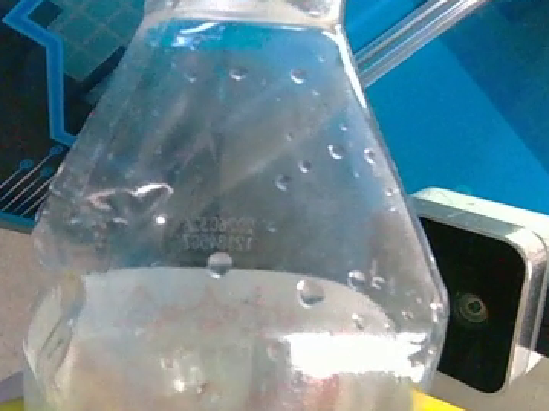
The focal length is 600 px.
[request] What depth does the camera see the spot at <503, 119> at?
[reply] around 91.6 cm
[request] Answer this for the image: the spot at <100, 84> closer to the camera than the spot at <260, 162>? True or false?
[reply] false
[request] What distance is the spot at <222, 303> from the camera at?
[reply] around 6.4 cm
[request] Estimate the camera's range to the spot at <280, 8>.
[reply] around 7.8 cm
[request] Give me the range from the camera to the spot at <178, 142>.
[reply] around 7.1 cm
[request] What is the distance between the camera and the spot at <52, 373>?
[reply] around 6.3 cm
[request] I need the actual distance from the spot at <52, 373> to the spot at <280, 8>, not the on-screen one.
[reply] around 5.3 cm
